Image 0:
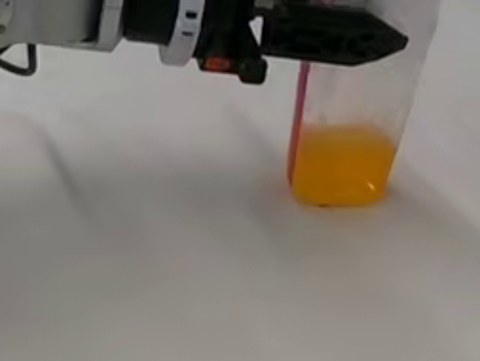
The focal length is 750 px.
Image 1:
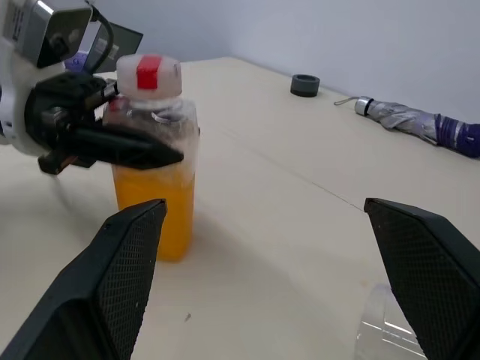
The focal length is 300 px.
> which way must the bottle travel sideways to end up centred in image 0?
left
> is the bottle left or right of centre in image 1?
left
